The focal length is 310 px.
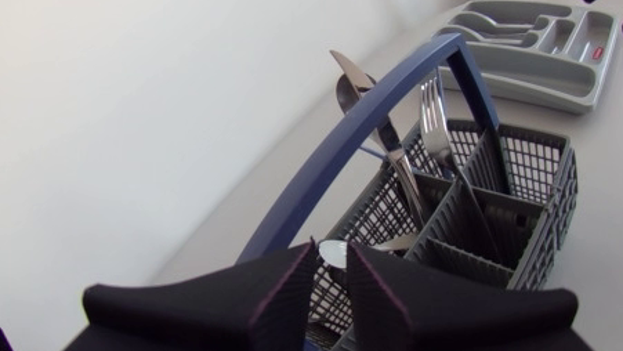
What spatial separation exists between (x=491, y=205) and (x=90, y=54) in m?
0.705

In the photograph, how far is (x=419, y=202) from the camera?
0.250 m

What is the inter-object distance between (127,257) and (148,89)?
38.0 cm

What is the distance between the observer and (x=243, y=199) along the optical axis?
647 mm

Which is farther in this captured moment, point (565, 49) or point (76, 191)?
point (76, 191)

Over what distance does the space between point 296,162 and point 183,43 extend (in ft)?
1.162

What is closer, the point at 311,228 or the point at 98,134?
the point at 311,228

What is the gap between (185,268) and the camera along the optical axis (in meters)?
0.594

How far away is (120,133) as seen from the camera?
1.851 feet

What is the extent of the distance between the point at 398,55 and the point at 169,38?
0.531 meters

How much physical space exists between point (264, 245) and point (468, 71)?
172 mm

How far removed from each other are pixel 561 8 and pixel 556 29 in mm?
83

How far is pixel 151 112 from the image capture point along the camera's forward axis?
0.589 metres

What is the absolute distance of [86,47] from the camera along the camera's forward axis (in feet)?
1.569

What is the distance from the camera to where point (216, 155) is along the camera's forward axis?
2.241 ft

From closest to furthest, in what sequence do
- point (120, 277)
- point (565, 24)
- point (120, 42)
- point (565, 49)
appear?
point (565, 49), point (565, 24), point (120, 42), point (120, 277)

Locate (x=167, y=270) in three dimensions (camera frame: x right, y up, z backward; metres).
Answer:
(-0.325, -0.214, -0.632)

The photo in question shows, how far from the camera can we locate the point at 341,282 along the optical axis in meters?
0.240

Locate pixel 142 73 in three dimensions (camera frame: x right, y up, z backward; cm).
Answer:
(-35.3, 20.6, -55.9)

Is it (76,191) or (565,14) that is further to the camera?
(76,191)

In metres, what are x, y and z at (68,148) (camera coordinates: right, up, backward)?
(-0.508, 0.051, -0.507)

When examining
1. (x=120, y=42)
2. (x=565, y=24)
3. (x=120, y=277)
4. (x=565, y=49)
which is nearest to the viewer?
(x=565, y=49)

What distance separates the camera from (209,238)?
617mm
